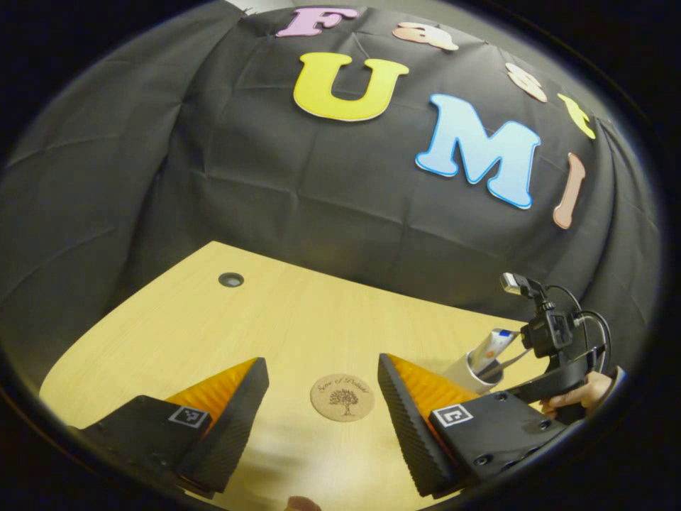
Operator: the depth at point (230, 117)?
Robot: The depth is 23.3 in.
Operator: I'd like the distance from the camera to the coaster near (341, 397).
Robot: 11.5 in, roughly.
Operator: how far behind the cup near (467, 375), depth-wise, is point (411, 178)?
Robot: About 13.6 in.
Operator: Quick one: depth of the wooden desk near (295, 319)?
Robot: The depth is 17.3 in.
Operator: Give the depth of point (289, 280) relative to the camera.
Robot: Somewhere near 22.2 in.
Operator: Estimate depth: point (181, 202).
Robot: 27.7 in, roughly.
